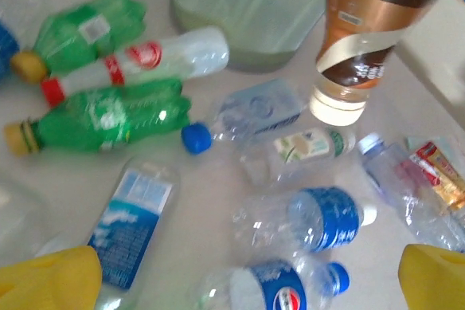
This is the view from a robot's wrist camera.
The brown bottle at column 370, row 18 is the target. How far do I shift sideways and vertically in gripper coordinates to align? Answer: Shift 0.055m right and 0.063m up.
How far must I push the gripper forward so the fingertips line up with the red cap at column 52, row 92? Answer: That'd be 0.220m.
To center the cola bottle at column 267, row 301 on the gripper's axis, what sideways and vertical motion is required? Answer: It's 0.016m right and 0.138m down in the gripper's frame.
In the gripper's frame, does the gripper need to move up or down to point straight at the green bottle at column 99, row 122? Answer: It's down in the gripper's frame.
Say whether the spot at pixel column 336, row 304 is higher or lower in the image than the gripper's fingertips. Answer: In the image, the spot at pixel column 336, row 304 appears lower than the gripper's fingertips.
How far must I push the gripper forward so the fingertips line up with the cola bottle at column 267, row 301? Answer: That'd be 0.094m.
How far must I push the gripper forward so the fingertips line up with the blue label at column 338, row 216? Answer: That'd be 0.172m.
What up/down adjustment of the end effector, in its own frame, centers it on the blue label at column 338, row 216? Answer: The TCP, moving up or down in the gripper's own frame to center on the blue label at column 338, row 216, needs to go 0.119m down.
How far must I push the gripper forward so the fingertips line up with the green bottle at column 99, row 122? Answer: That'd be 0.184m.
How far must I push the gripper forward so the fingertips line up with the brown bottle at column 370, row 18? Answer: That'd be 0.081m.
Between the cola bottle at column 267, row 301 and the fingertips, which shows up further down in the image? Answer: The cola bottle at column 267, row 301 is further down in the image.
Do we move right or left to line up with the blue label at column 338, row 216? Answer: Hmm, right.
